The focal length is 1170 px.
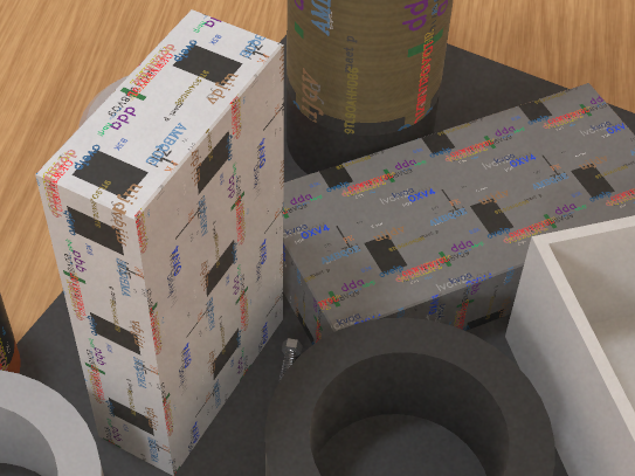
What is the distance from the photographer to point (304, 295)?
1.681 feet

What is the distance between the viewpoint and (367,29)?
1.660 feet

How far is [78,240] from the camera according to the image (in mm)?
382

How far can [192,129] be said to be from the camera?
0.380 metres

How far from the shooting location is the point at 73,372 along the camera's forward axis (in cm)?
51.5

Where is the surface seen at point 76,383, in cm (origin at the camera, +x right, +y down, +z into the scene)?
(-10.6, 6.4, 51.2)

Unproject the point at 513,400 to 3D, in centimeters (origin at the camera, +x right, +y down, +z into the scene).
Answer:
(7.6, 6.3, 45.6)

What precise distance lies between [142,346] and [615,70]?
352 mm

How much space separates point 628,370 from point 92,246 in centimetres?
25.9

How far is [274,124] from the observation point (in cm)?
42.9

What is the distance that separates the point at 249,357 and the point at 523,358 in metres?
0.120

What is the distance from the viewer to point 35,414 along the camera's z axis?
1.464 feet

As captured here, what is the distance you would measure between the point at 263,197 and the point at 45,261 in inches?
6.11

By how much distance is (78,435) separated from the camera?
1.447 ft

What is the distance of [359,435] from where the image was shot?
499 mm

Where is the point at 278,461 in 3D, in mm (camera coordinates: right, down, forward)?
(-14, 84, 437)

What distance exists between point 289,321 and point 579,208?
14.1 cm
